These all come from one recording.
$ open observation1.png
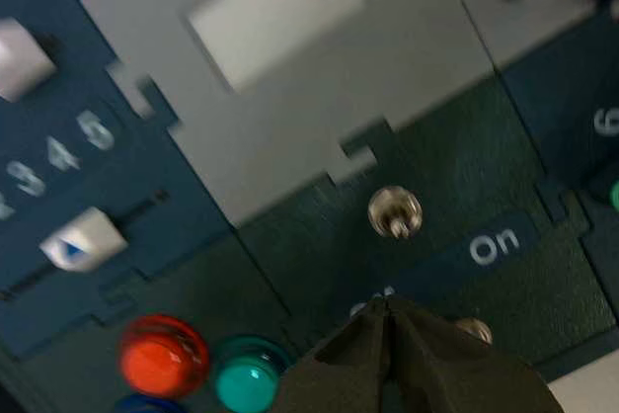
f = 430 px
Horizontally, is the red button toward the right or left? Left
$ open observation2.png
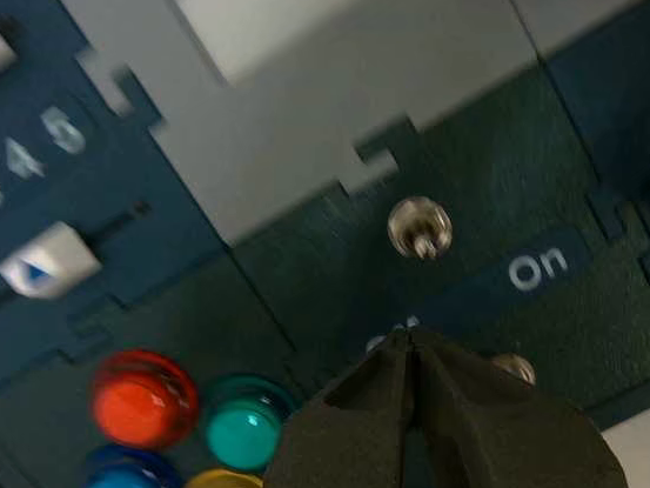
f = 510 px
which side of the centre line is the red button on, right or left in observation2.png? Left
